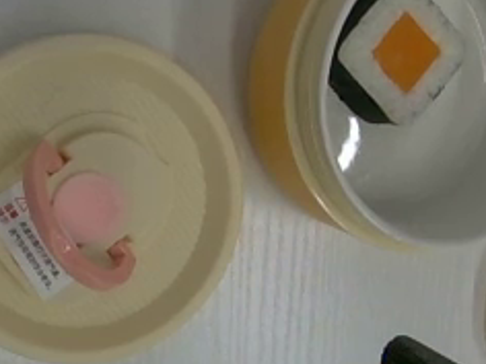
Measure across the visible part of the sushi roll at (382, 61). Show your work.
True span ≈ 4.5 cm
Opposite edges: (342, 101), (437, 7)
Apparent span = √((437 − 342)² + (101 − 7)²) = 134 px
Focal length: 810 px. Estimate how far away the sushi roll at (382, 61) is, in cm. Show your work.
Distance from the camera = focal length × true span / apparent span = 810 × 4.5 / 134 = 27.2 cm
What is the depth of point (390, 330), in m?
0.343
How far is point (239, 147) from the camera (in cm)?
30.4
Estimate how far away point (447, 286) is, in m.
0.347
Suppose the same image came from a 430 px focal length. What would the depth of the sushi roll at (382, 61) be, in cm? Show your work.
Distance from the camera = focal length × true span / apparent span = 430 × 4.5 / 134 = 14.4 cm
